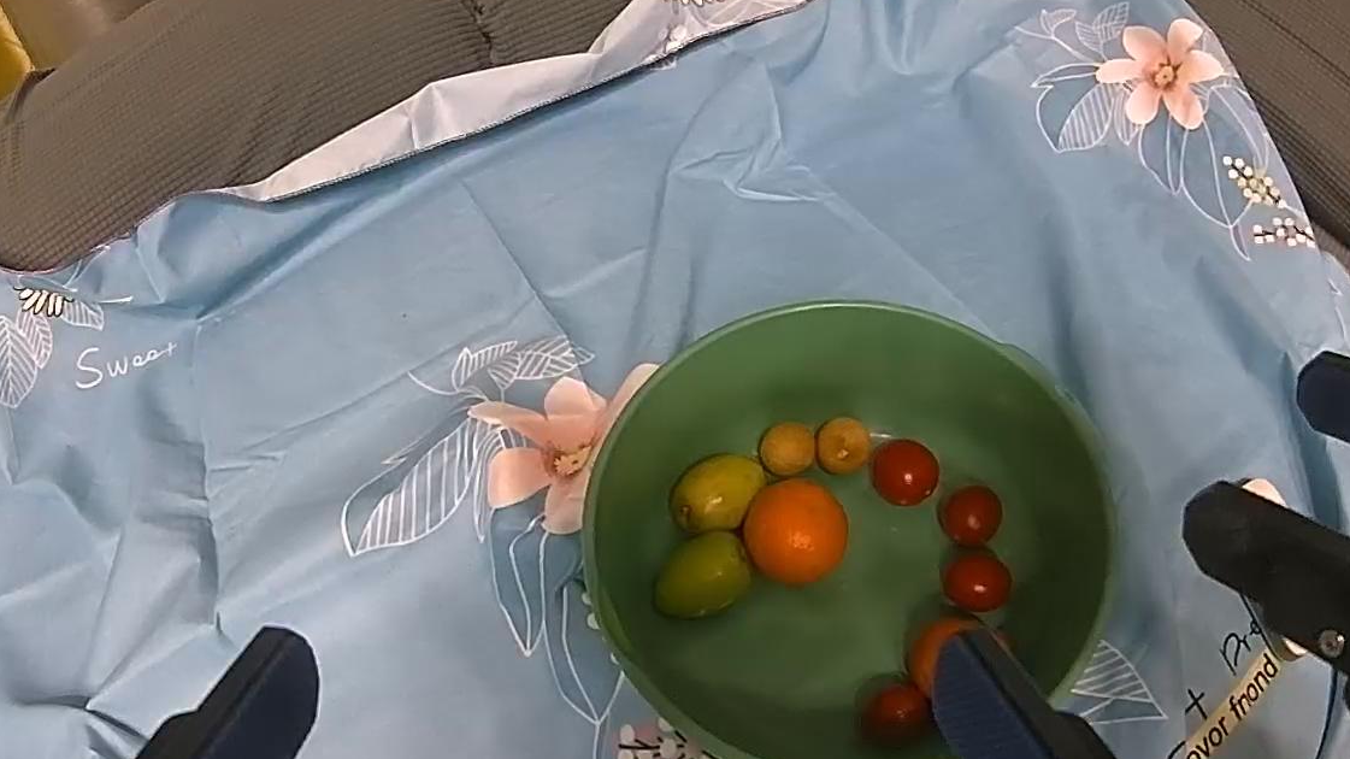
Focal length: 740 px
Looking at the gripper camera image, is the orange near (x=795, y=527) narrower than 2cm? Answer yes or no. No.
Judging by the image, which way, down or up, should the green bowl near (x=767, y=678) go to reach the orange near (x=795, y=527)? Up.
